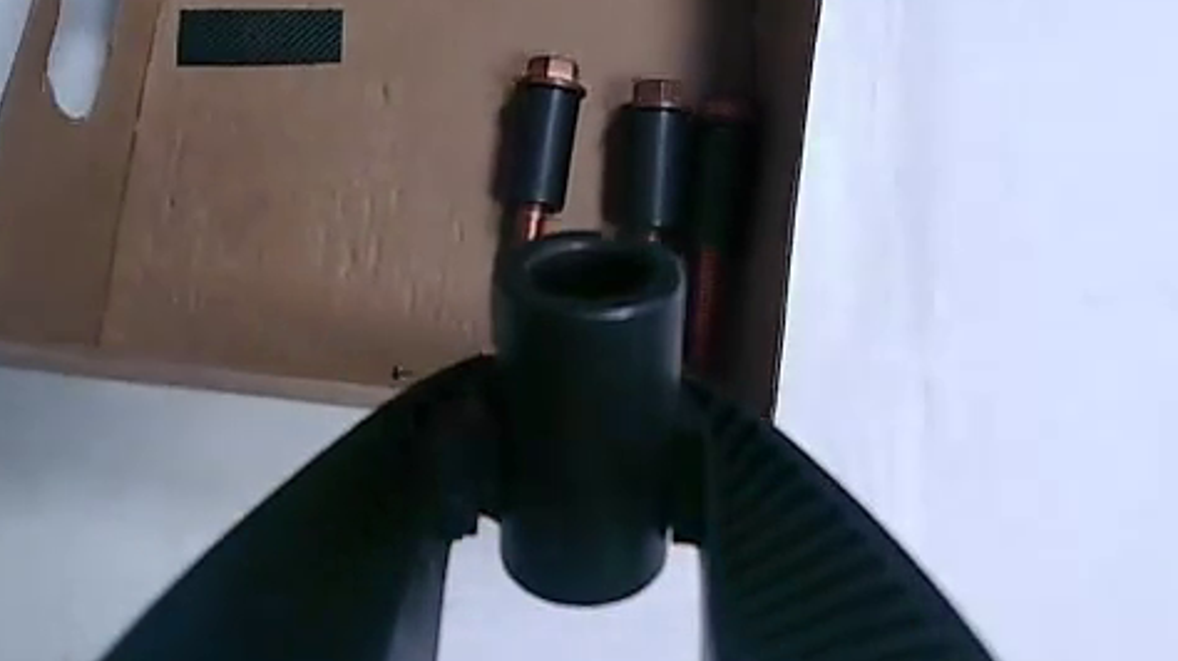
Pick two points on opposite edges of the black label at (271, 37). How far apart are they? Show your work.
Physical size ≈ 4.8 cm
Opposite edges: (177, 37), (341, 37)
Size in the image = 341 − 177 = 164 px
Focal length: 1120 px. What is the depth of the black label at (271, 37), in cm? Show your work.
Distance = focal length × physical size ÷ size in the image = 1120 × 4.8 ÷ 164 = 32.8 cm
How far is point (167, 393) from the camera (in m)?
0.316
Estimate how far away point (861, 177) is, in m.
0.324
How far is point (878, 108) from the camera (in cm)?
32.7
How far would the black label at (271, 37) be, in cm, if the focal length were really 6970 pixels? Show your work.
Distance = focal length × physical size ÷ size in the image = 6970 × 4.8 ÷ 164 = 204.0 cm
